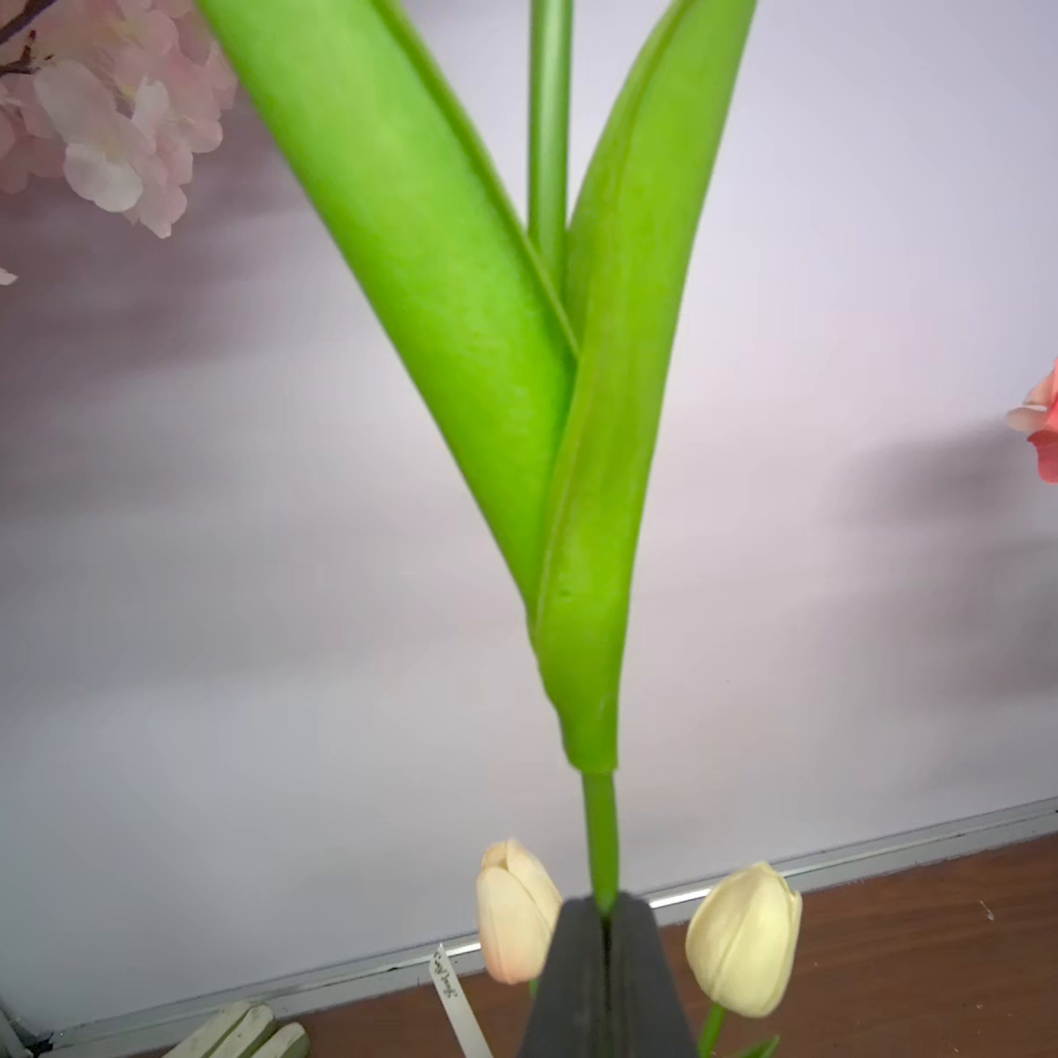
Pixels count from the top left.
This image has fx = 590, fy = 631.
<question>how wide would u say the cream tulip at x=743, y=931 is</question>
<answer>3.3 cm.</answer>
<question>Depth of the cream tulip at x=743, y=931 from the viewer?</question>
<answer>18.7 cm.</answer>
